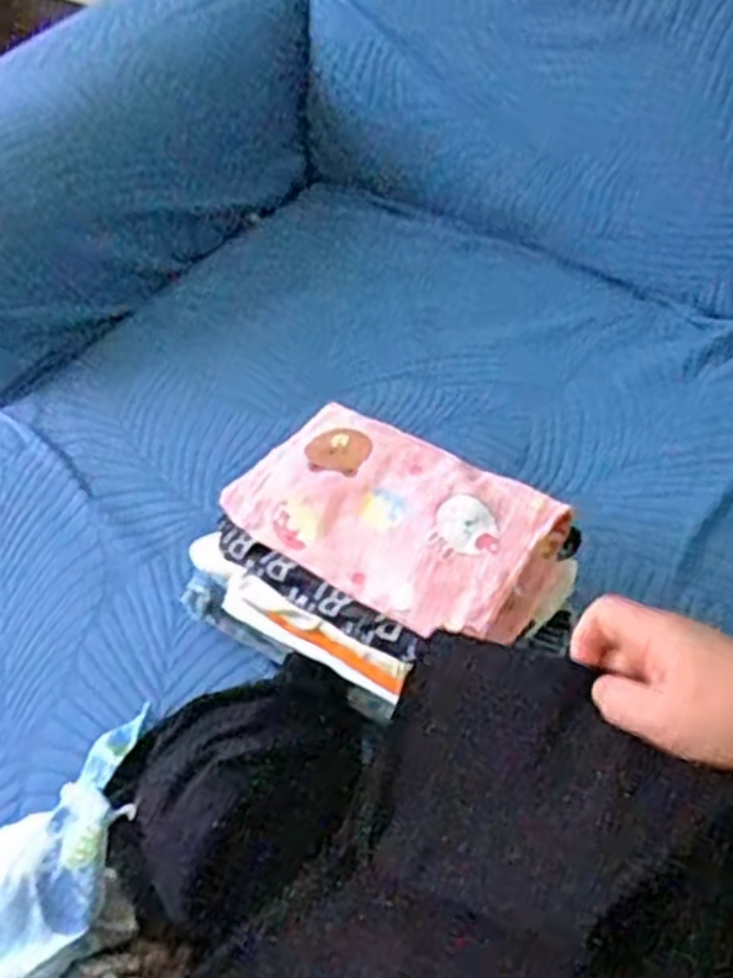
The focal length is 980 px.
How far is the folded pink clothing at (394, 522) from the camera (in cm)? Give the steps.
Edges: (234, 480), (539, 614)
True span: about 23.9 cm
Span in the image = sqrt((539 - 234)^2 + (614 - 480)^2) = 333 px
Depth = focal length * true span / span in the image = 980 * 23.9 / 333 = 70.3 cm
